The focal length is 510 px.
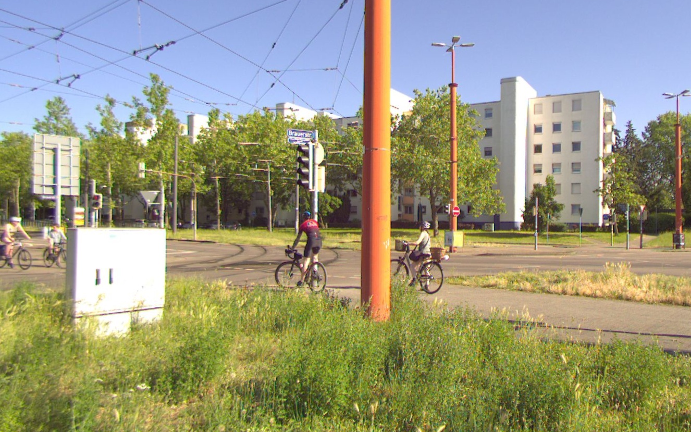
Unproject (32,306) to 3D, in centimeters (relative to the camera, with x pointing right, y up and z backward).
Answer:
(-376, -105, -671)

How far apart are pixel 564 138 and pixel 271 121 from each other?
1579 inches

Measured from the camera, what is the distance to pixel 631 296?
33.5 ft

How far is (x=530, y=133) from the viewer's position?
2794 inches

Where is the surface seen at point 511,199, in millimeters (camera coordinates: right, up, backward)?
(22895, 2123, -68323)

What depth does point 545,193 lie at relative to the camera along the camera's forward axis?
57691 millimetres

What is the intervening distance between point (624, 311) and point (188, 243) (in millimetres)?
30759

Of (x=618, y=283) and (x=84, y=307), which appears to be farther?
(x=618, y=283)

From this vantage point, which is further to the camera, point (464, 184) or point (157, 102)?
point (464, 184)

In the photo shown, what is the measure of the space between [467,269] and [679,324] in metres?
9.19

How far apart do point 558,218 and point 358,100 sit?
2657 inches

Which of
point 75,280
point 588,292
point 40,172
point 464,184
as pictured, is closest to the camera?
point 75,280

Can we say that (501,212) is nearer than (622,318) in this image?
No

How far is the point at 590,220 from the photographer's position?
61548 millimetres

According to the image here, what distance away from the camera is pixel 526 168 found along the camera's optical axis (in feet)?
234

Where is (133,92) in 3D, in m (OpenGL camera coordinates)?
(-18.26, 10.33, -47.20)

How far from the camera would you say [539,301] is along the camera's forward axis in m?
9.40

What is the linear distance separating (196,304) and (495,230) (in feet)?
186

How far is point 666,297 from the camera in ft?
32.2

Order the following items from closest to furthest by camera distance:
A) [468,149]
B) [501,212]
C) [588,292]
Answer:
[588,292] → [468,149] → [501,212]

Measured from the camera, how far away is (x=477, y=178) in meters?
53.6

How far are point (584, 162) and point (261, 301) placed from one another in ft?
225

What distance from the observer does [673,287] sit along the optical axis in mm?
10138
